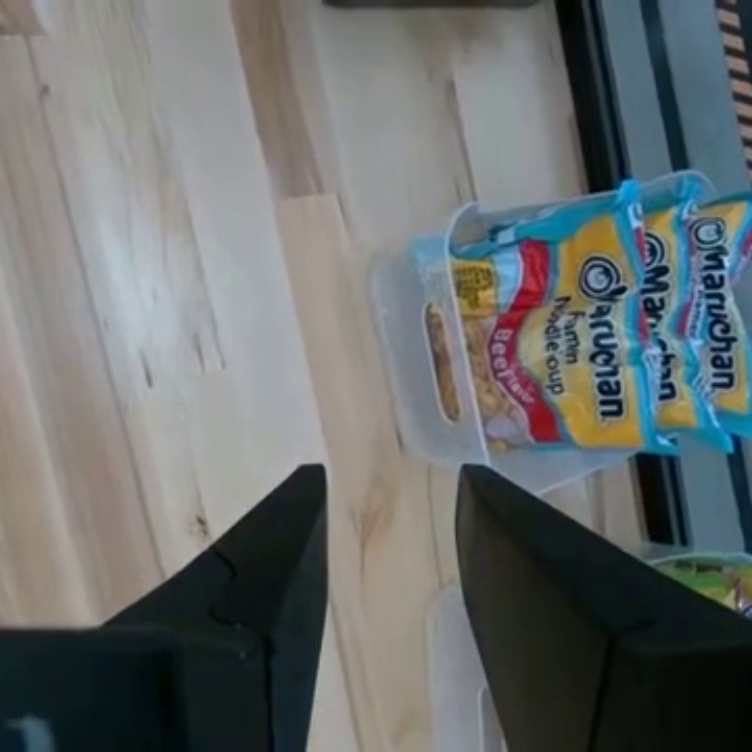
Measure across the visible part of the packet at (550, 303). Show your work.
Real size ≈ 12.2 cm
Edges: (545, 211), (560, 448)
Size in the image = √((560 - 545)² + (448 - 211)²) = 237 px
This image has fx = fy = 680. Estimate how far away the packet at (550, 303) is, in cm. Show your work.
Distance = focal length × real size / size in the image = 680 × 12.2 / 237 = 35.0 cm
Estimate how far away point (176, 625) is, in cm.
5.9
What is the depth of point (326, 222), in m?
0.365
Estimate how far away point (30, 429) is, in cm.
29.5
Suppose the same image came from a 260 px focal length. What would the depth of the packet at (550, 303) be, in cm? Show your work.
Distance = focal length × real size / size in the image = 260 × 12.2 / 237 = 13.4 cm
